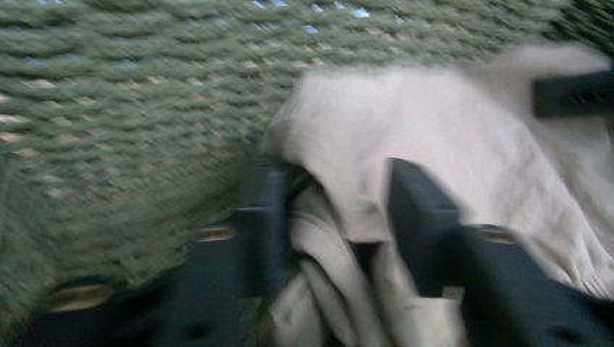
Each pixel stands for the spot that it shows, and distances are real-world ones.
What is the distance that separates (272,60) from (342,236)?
9.2cm

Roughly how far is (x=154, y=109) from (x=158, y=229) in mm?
59

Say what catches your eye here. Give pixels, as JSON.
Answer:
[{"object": "beige cloth", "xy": [435, 130]}]

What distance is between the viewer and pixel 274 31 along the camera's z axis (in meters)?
0.13

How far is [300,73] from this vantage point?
0.16 metres

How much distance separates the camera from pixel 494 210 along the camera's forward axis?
170mm

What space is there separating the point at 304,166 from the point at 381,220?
0.03 m

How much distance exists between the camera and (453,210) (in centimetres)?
7.4

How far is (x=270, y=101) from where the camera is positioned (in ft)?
0.54

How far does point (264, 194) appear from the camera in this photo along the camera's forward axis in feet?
0.27

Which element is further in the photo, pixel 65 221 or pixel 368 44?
pixel 368 44

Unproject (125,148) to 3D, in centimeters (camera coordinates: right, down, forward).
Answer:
(-8.2, -1.2, 14.2)

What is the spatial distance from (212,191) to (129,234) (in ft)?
0.14

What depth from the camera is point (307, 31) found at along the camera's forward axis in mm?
143

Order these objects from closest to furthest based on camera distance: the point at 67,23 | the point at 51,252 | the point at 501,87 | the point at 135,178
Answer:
1. the point at 67,23
2. the point at 51,252
3. the point at 135,178
4. the point at 501,87

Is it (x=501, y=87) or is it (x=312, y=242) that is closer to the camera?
(x=312, y=242)

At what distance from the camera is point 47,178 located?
0.13m

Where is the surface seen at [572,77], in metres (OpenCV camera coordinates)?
(0.148, -0.054, 0.174)
